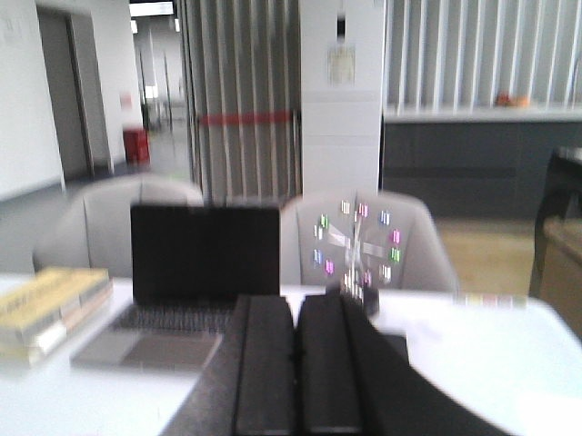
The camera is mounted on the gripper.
Q: From where this photo was taken, how far away is pixel 216,413 (millimeters)? No need to be exact.
A: ~75 mm
Q: Is pixel 62,409 less than 1300 mm from the camera? (Y/N)
A: Y
Q: Which is more close to camera, pixel 120,195 or pixel 233,281?
A: Pixel 233,281
Q: How far does pixel 265,326 lie from the point of view of this shot (millimeters)? No need to be exact.
A: ~101 mm
Q: What's the camera's distance to pixel 328,361 (millimeters)? No need to be exact.
A: ~91 mm
Q: Pixel 95,393: more than 1000 mm from the lens or not? (Y/N)
A: N
